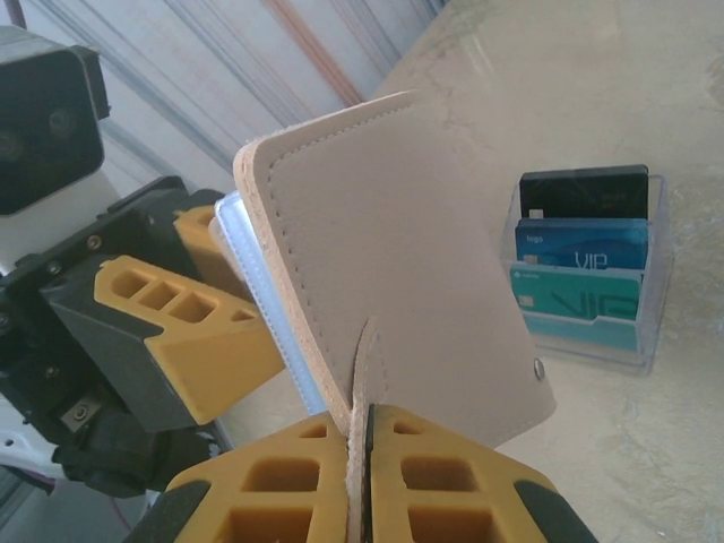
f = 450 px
Question: The surface at (535, 265) is how far from the surface at (138, 295)? Report lengths in mm. Use a full sentence.
Answer: The distance of the surface at (138, 295) from the surface at (535, 265) is about 273 mm.

Question: Let me know the depth of the surface at (612, 58). Report lengths in mm. Use a full sentence.
Answer: The surface at (612, 58) lies at roughly 455 mm from the camera.

Question: Distance, the surface at (612, 58) to the surface at (156, 376)? Report lengths in mm. Use a full sentence.
Answer: In the real scene, the surface at (612, 58) and the surface at (156, 376) are separated by 520 mm, point to point.

Question: How much extra distance from the camera does the surface at (535, 265) have compared with the surface at (325, 242)? Report lengths in mm. Use a full sentence.
Answer: Taking the surface at (325, 242) as the reference, the surface at (535, 265) is farther away by 250 mm.

